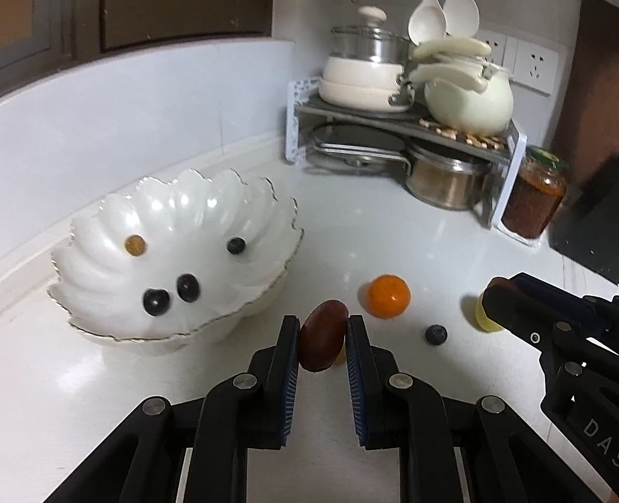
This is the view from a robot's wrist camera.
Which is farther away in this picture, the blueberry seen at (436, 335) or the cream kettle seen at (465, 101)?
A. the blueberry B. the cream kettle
B
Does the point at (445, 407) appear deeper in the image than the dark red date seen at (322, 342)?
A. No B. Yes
A
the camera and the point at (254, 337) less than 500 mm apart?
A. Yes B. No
A
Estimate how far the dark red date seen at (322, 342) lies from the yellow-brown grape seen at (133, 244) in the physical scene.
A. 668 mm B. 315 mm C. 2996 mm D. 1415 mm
B
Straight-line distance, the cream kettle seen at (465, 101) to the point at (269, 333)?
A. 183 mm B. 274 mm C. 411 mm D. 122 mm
C
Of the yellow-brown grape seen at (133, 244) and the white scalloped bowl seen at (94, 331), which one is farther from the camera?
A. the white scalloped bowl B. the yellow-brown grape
B
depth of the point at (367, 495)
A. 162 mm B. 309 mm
A
